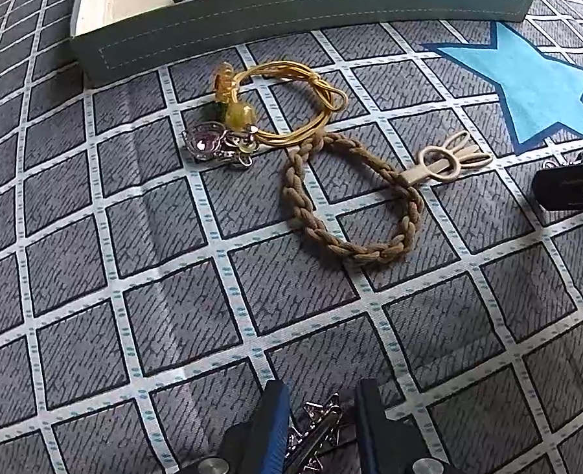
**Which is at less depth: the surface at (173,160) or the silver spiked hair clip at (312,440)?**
The silver spiked hair clip at (312,440) sits closer.

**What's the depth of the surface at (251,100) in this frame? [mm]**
Roughly 181 millimetres.

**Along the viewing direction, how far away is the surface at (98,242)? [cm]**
Depth: 15.0 centimetres.

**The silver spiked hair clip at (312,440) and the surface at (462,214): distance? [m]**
They're about 0.106 metres apart.

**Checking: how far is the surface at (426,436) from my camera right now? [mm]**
116 millimetres or so.

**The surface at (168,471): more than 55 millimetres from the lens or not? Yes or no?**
Yes

